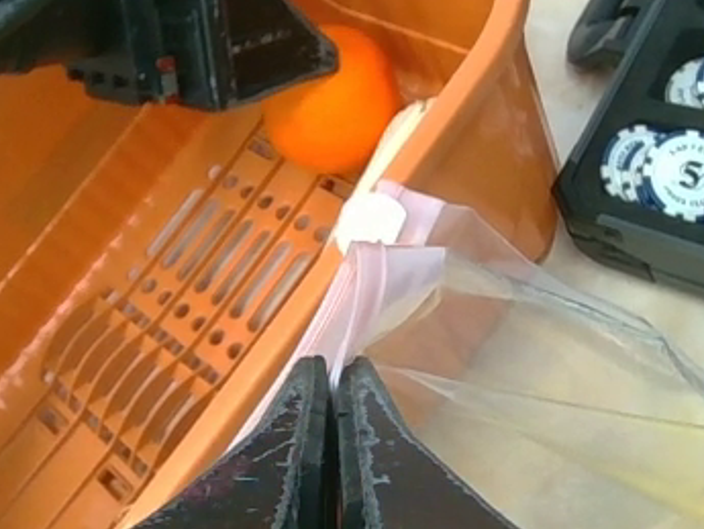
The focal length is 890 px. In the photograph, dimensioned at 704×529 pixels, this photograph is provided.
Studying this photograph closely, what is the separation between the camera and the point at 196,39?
1.164 ft

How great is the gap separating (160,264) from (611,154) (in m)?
0.264

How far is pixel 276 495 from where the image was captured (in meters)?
0.088

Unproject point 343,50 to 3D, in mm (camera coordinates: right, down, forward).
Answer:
(-4, -106, 435)

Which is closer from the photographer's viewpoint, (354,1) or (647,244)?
(647,244)

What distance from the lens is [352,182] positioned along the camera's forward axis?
471mm

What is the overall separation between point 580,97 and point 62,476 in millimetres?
342

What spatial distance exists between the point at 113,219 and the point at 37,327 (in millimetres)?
78

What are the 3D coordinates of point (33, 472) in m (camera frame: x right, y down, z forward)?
(-0.172, 0.112, 0.477)

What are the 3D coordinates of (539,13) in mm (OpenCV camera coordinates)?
(109, -146, 511)

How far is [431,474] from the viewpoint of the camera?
3.74 inches

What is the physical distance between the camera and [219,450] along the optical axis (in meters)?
0.267

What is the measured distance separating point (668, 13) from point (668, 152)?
0.264 ft

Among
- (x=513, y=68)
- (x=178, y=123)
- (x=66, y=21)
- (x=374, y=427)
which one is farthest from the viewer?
(x=178, y=123)

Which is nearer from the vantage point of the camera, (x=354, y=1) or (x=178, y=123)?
(x=354, y=1)

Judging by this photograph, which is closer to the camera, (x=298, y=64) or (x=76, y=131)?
(x=298, y=64)

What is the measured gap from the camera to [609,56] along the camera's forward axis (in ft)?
1.407

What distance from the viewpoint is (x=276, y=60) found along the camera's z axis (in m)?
0.394

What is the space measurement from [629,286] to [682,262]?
0.046m

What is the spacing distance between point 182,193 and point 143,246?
0.040 m

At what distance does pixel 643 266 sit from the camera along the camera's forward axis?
0.391 meters

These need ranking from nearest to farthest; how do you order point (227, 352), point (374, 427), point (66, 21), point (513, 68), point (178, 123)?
point (374, 427)
point (513, 68)
point (66, 21)
point (227, 352)
point (178, 123)

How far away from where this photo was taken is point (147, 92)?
0.370 m
